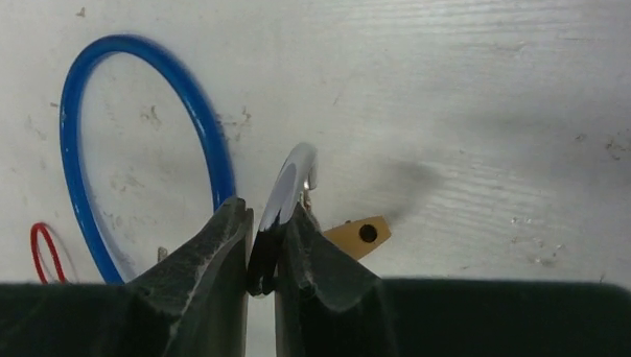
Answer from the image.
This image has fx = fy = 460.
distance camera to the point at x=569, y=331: 3.5 centimeters
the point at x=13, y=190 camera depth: 44.1 centimeters
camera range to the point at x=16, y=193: 43.9 centimeters
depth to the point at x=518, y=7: 17.1 centimeters
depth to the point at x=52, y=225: 41.5 centimeters
